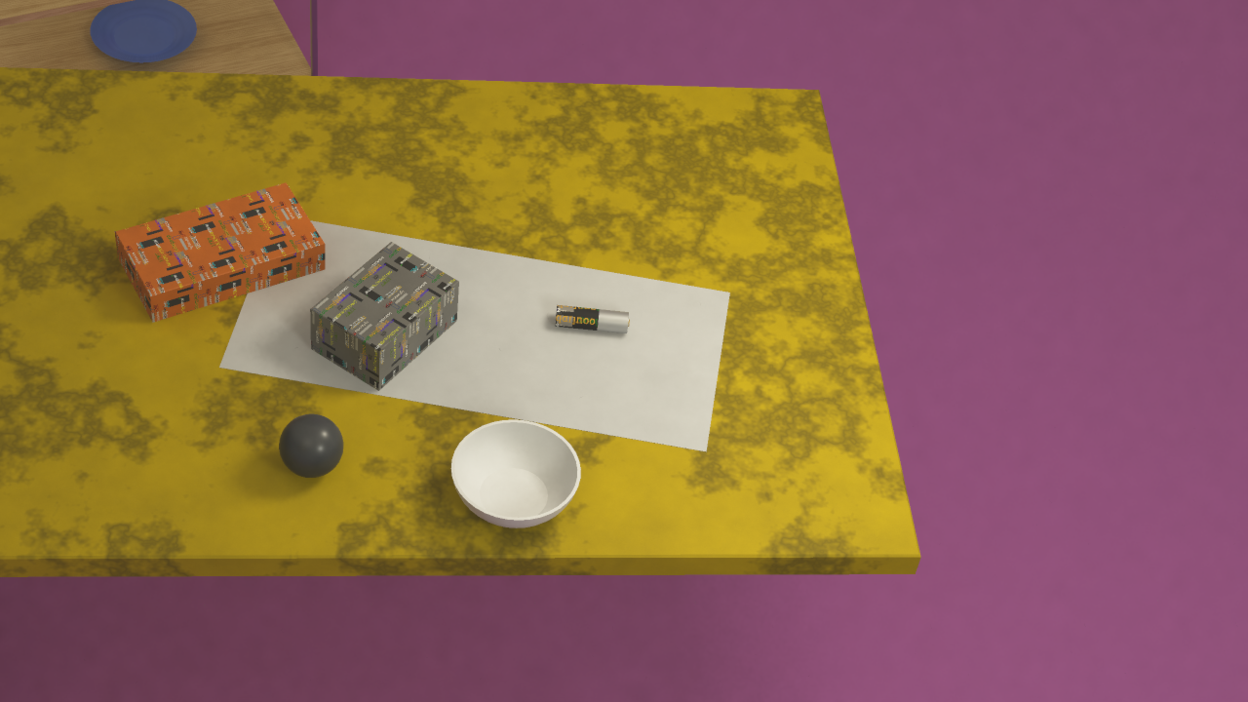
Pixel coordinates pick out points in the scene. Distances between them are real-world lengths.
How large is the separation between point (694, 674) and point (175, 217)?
92.4 cm

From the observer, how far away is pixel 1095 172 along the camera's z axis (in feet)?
10.671

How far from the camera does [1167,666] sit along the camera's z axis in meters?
2.606

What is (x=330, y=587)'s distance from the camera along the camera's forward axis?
2.560 meters

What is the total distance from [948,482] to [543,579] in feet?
1.913

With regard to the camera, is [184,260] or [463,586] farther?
[463,586]

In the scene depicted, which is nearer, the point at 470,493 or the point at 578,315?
the point at 470,493

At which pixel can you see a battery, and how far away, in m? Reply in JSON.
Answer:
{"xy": [592, 319], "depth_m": 1.964}

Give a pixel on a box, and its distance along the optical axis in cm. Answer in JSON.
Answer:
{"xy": [219, 252], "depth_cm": 194.9}

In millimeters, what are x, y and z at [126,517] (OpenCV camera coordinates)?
(-432, 144, 1772)

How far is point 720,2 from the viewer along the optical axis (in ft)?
11.336

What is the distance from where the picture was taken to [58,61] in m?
3.164

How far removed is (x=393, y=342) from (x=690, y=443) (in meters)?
0.289

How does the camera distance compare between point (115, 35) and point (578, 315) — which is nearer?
point (578, 315)

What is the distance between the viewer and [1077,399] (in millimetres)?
2910

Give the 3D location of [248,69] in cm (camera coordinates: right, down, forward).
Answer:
(-58.8, -44.0, 319.6)

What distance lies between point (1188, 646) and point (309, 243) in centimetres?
131.6

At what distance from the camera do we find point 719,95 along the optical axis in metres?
2.240

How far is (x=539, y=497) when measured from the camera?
182.7cm
